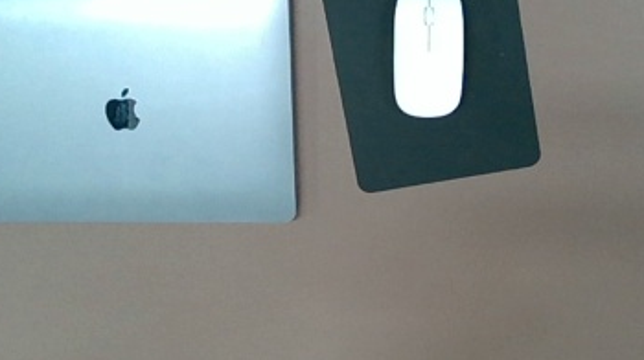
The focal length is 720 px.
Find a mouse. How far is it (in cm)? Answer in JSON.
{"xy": [429, 8], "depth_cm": 58.2}
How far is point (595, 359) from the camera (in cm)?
65.3
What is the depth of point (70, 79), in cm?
61.5
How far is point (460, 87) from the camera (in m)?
0.612
